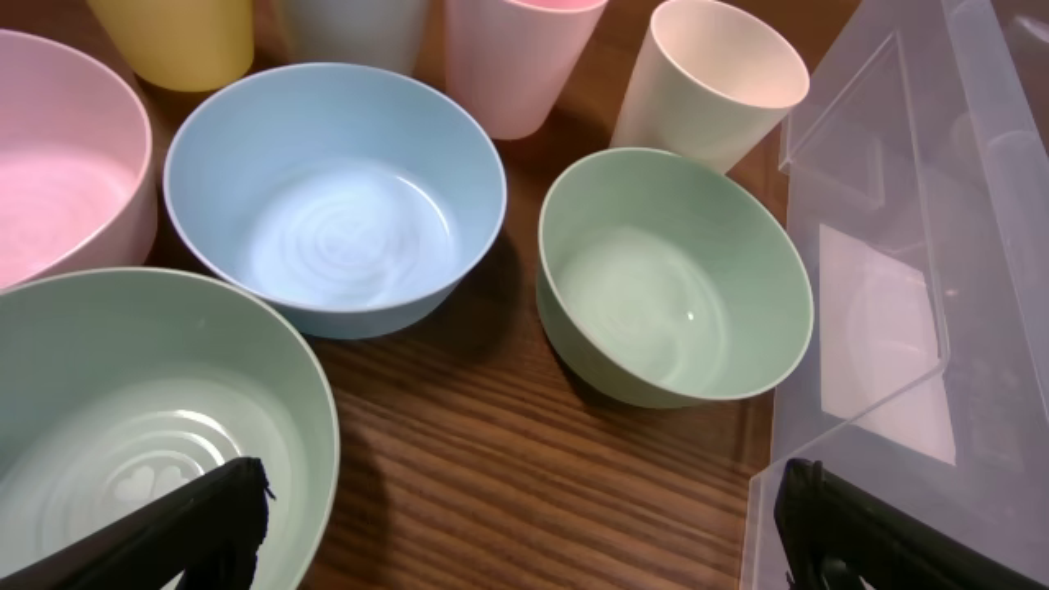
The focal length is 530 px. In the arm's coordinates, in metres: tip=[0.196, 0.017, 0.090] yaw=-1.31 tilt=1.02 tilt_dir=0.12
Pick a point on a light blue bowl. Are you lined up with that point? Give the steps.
Light blue bowl: pixel (336, 181)
Spot straight below the gripper: (450, 548)
Gap right in the picture ≈ -0.067 m
Gap up in the picture ≈ 0.153 m
Picture right, in the arm's axes = (cos(yaw), sin(yaw)) = (cos(-1.31), sin(-1.31)) = (0.258, -0.966)
Picture up, in the arm's axes = (-sin(yaw), cos(yaw)) = (0.966, 0.258)
Move = gap right × picture right + gap up × picture up = -0.067 × (0.258, -0.966) + 0.153 × (0.966, 0.258) = (0.131, 0.104) m
Goal = tip + move = (0.196, 0.017) + (0.131, 0.104) = (0.327, 0.121) m
Distance to move = √(0.131² + 0.104²) = 0.167 m
Lined up (within 0.02 m)? 0.167 ≥ 0.02, so no
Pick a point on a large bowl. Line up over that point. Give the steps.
Large bowl: pixel (676, 294)
Spot straight below the gripper: (450, 548)
Gap right in the picture ≈ 0.101 m
Gap up in the picture ≈ 0.117 m
Picture right, in the arm's axes = (cos(yaw), sin(yaw)) = (cos(-1.31), sin(-1.31)) = (0.258, -0.966)
Picture up, in the arm's axes = (-sin(yaw), cos(yaw)) = (0.966, 0.258)
Move = gap right × picture right + gap up × picture up = 0.101 × (0.258, -0.966) + 0.117 × (0.966, 0.258) = (0.139, -0.067) m
Goal = tip + move = (0.196, 0.017) + (0.139, -0.067) = (0.335, -0.050) m
Distance to move = √(0.139² + (-0.067)²) = 0.154 m
Lined up to begin with (within 0.02 m)? 0.154 ≥ 0.02, so no
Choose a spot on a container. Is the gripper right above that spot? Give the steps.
Container: pixel (77, 189)
Spot straight below the gripper: (450, 548)
Gap right in the picture ≈ -0.164 m
Gap up in the picture ≈ 0.127 m
Picture right, in the arm's axes = (cos(yaw), sin(yaw)) = (cos(-1.31), sin(-1.31)) = (0.258, -0.966)
Picture up, in the arm's axes = (-sin(yaw), cos(yaw)) = (0.966, 0.258)
Move = gap right × picture right + gap up × picture up = -0.164 × (0.258, -0.966) + 0.127 × (0.966, 0.258) = (0.080, 0.191) m
Goal = tip + move = (0.196, 0.017) + (0.080, 0.191) = (0.276, 0.208) m
Distance to move = √(0.080² + 0.191²) = 0.207 m
Lined up (within 0.02 m)? 0.207 ≥ 0.02, so no
